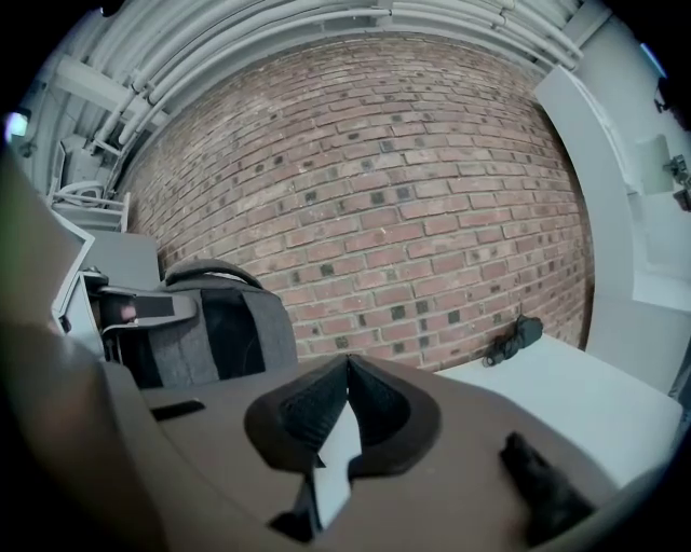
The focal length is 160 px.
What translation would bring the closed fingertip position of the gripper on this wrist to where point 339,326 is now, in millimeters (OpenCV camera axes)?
(-21, 103, 394)

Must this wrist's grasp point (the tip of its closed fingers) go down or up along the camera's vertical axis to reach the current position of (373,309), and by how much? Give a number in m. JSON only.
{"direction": "down", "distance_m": 0.049}

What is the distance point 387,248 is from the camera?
0.47 meters

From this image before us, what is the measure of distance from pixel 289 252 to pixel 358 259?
21.8 centimetres

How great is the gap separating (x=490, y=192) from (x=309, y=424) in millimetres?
725

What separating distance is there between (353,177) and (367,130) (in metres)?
0.19

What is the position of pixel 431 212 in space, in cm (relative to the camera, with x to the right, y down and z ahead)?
(25.3, -19.5, 44.9)

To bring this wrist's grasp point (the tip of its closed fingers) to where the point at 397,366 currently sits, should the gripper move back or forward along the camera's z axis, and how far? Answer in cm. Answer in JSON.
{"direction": "back", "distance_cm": 1.9}

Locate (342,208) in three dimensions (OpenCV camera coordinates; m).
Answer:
(-0.017, -0.207, 0.472)

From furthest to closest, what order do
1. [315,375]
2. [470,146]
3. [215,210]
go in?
1. [215,210]
2. [470,146]
3. [315,375]

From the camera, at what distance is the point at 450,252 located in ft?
1.49

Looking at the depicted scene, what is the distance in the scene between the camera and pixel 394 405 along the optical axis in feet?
0.20

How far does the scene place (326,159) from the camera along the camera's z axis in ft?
1.52

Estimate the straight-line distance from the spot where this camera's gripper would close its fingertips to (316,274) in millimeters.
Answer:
403

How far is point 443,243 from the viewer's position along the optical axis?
1.490 ft

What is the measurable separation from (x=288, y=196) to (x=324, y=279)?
0.30 meters

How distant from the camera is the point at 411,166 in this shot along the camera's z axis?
1.452 feet

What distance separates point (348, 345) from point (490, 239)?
1.940 ft

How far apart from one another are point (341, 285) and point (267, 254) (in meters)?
0.27

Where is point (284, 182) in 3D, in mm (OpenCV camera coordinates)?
(-213, -314, 480)

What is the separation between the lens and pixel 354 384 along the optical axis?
0.310 feet

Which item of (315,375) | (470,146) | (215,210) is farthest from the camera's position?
(215,210)

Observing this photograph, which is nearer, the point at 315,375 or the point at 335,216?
the point at 315,375

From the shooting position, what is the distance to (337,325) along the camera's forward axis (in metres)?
0.50

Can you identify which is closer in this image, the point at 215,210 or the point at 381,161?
the point at 381,161

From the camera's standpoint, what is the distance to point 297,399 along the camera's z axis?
5.7cm
